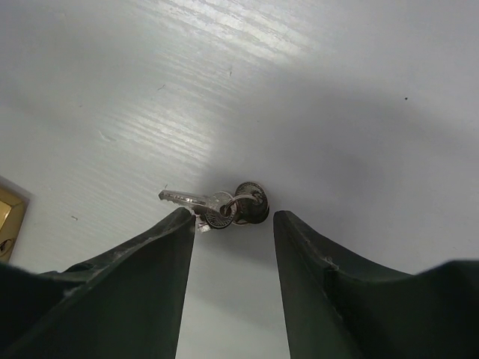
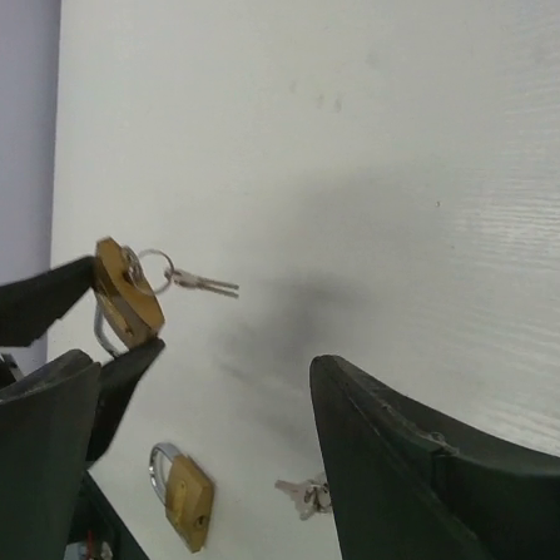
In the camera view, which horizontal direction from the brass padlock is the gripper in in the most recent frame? right
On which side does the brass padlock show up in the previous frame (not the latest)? left
